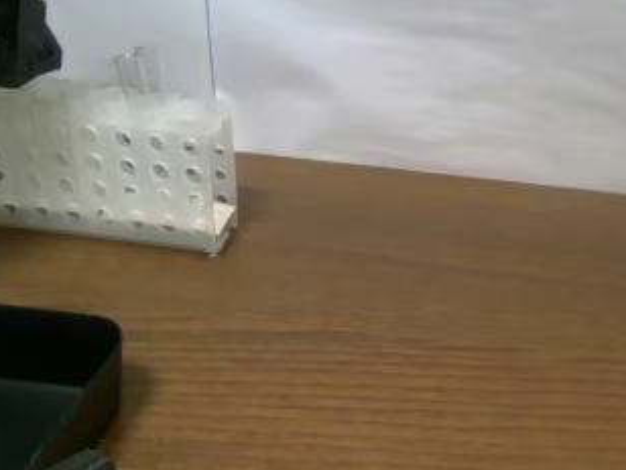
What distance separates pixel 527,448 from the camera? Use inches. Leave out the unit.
12.7
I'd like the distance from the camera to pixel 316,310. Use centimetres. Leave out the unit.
43.6
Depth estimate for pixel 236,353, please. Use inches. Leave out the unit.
15.6
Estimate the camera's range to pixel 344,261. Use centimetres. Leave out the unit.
48.8
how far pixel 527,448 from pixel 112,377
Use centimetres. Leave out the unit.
20.5
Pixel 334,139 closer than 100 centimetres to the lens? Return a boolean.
true
